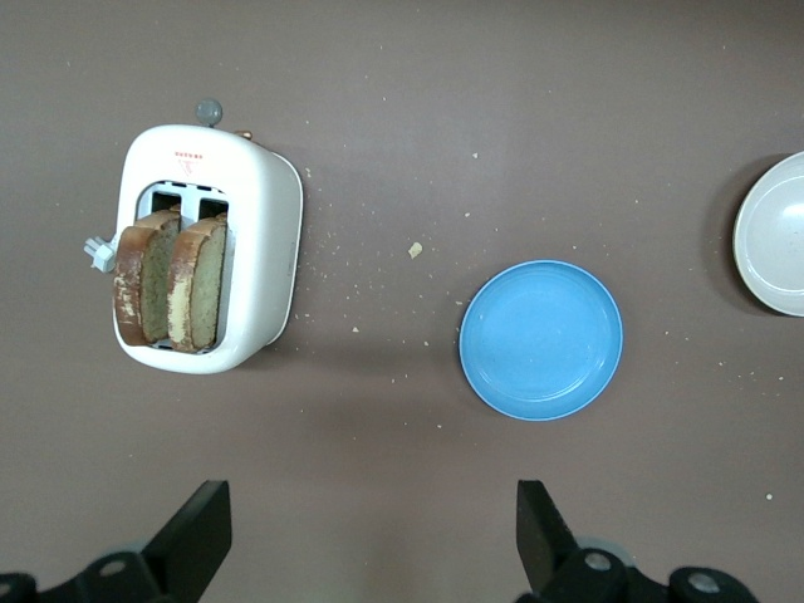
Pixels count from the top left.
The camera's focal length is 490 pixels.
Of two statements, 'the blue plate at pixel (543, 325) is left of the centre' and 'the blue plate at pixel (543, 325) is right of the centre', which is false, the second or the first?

the first

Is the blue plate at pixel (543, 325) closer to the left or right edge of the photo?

right

